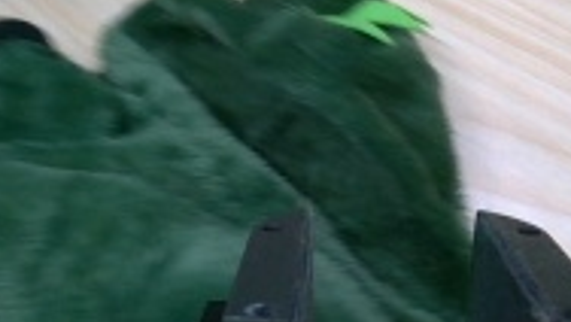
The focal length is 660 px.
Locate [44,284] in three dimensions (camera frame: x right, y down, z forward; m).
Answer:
(-0.061, 0.032, 0.169)

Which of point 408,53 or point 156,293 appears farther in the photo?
point 408,53

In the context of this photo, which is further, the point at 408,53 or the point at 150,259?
the point at 408,53

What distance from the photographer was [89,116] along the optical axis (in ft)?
0.63

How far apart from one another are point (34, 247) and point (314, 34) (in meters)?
0.09

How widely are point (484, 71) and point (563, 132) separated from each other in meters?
0.03

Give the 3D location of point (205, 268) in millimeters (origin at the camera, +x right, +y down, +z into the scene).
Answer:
(-18, 24, 148)

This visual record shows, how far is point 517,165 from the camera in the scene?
200mm

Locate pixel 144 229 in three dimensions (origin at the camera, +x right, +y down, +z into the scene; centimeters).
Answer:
(-3.4, 1.7, 16.1)

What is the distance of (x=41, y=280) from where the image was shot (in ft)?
0.56

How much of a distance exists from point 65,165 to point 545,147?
142mm

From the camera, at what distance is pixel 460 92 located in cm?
21.7

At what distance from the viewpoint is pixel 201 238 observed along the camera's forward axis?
15.6 cm

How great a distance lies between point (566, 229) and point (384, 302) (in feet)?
0.21

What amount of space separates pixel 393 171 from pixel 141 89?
7.9cm

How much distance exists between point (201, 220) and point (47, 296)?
0.144ft

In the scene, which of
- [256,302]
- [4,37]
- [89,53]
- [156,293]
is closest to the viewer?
[256,302]

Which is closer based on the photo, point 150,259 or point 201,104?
point 150,259

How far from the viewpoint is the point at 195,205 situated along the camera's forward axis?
0.554ft

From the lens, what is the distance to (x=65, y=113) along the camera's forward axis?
0.627 feet

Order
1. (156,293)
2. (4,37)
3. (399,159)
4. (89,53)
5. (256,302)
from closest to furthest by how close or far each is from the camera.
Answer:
1. (256,302)
2. (156,293)
3. (399,159)
4. (4,37)
5. (89,53)

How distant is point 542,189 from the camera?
194mm

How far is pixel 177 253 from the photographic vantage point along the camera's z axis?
0.501ft
